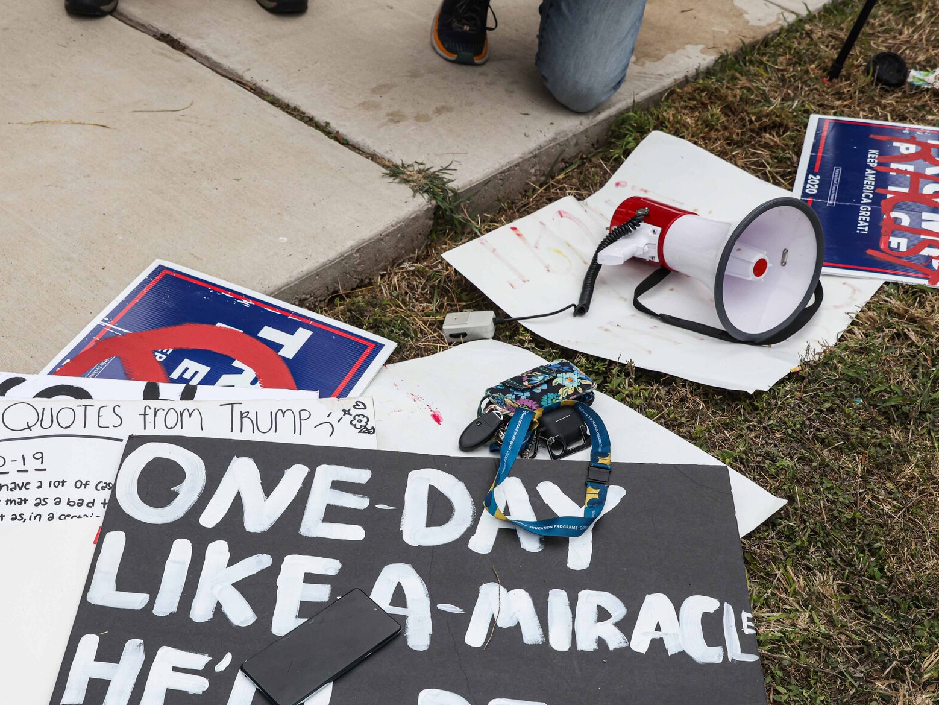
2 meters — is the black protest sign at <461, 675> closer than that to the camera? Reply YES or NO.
YES.
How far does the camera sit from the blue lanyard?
1.35 meters.
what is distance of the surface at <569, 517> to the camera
1.31 meters.
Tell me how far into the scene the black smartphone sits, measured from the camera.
1.20 meters.
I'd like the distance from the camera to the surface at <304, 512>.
1.32 meters.
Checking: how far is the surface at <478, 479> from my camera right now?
1.36 meters.
